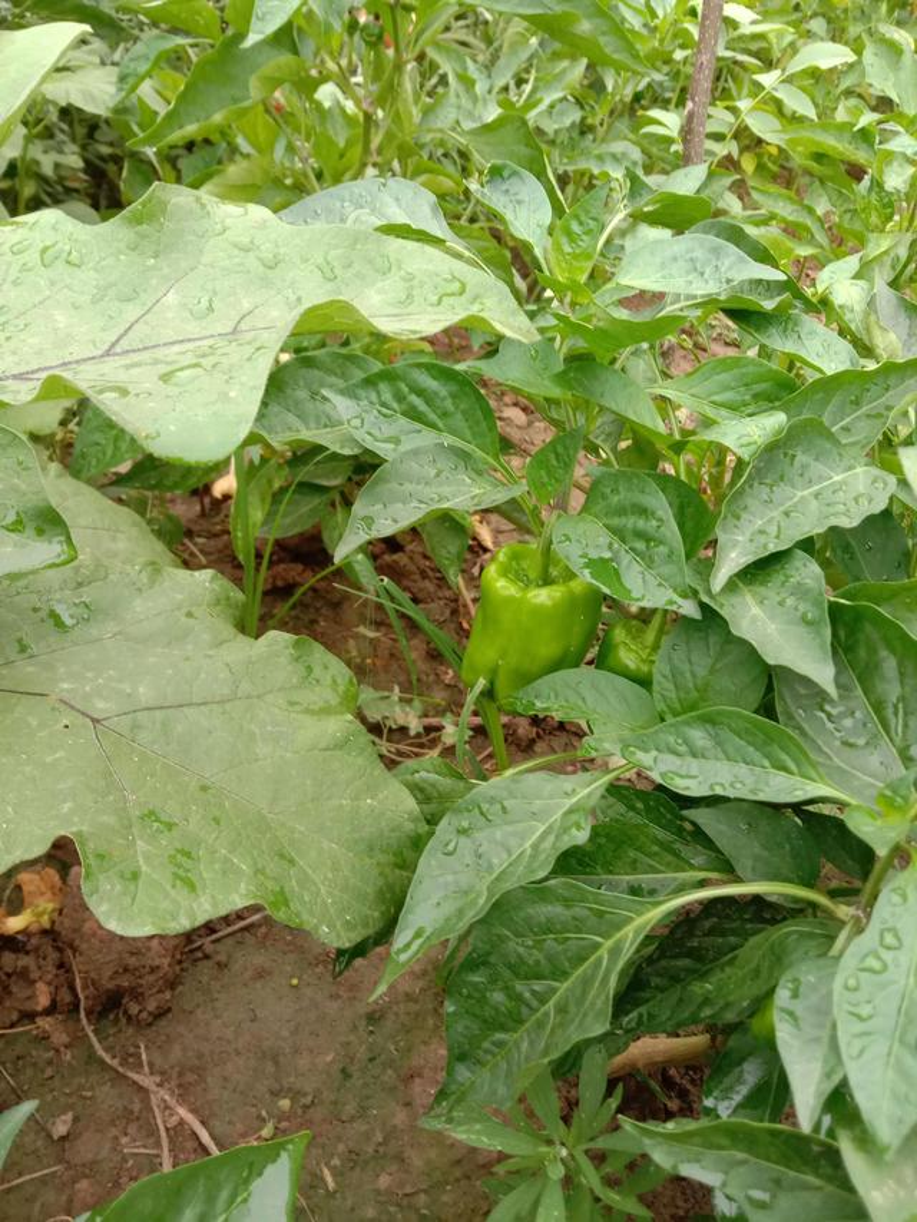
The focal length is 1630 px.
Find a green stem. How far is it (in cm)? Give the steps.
Position in the image: (493, 731)
Edges: (485, 696), (505, 771)
Size in pixels = √((505 − 485)² + (771 − 696)²) = 78 px
True size ≈ 4.2 cm
Distance = focal length × true size / size in pixels = 1630 × 4.2 / 78 = 87.8 cm
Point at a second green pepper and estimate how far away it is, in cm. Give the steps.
Position in the image: (527, 621)
Edges: (470, 686), (565, 565)
Size in pixels = √((565 − 470)² + (686 − 565)²) = 154 px
True size ≈ 7.5 cm
Distance = focal length × true size / size in pixels = 1630 × 7.5 / 154 = 79.4 cm
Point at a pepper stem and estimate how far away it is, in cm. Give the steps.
Position in the image: (546, 549)
Edges: (542, 585), (552, 509)
Size in pixels = √((552 − 542)² + (585 − 509)²) = 77 px
True size ≈ 3.7 cm
Distance = focal length × true size / size in pixels = 1630 × 3.7 / 77 = 78.3 cm
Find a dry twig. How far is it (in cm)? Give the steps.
Position in the image: (141, 1076)
Edges: (68, 947), (214, 1153)
Size in pixels = √((214 − 68)² + (1153 − 947)²) = 252 px
True size ≈ 13.3 cm
Distance = focal length × true size / size in pixels = 1630 × 13.3 / 252 = 86.0 cm
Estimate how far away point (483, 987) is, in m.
0.676
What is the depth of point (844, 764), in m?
0.672
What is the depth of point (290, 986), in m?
0.919
